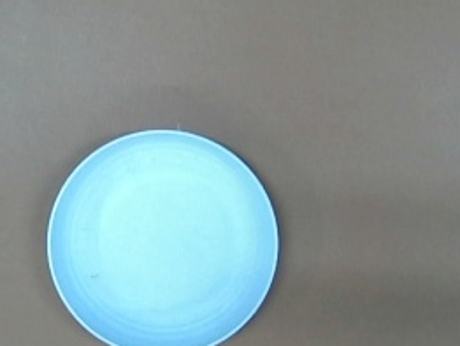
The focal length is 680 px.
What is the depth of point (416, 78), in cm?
61.5
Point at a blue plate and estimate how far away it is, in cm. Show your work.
Location: (164, 232)
Edge pixels: (82, 163), (243, 325)
Span in pixels = √((243 - 82)² + (325 - 163)²) = 228 px
Physical span ≈ 20.0 cm
Distance = focal length · physical span / span in pixels = 680 · 20.0 / 228 = 59.6 cm
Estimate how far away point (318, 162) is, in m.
0.617
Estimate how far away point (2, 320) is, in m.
0.615
